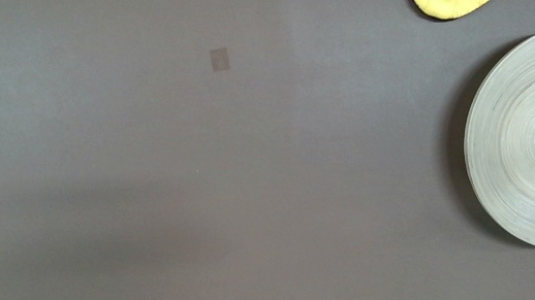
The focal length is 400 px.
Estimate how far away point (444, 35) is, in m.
0.537
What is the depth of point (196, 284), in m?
0.584
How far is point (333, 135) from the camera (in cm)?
55.5
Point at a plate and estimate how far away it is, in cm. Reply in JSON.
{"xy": [512, 130], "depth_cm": 52.8}
